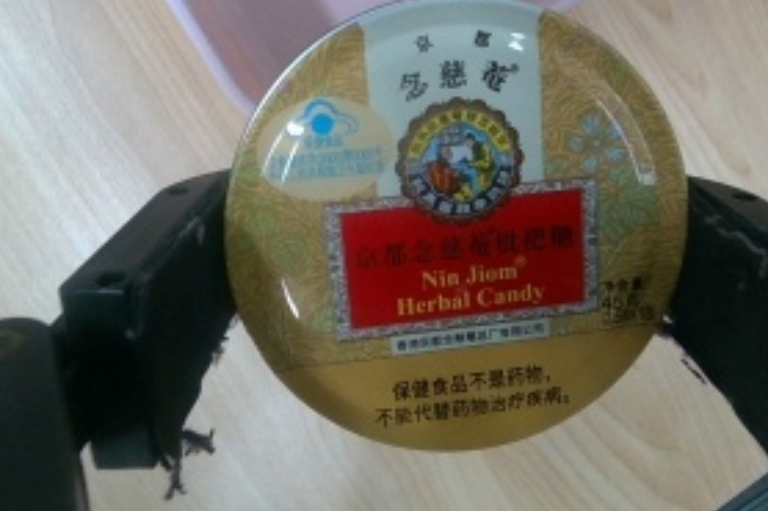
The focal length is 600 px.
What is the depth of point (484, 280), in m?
0.08
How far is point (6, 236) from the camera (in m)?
0.24
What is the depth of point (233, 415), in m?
0.26
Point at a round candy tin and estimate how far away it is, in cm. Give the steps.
Position in the image: (457, 200)
Edges: (227, 223), (683, 223)
Apparent size = 683 - 227 = 456 px
Real size ~ 6.4 cm
Depth = focal length * real size / apparent size = 600 * 6.4 / 456 = 8.4 cm
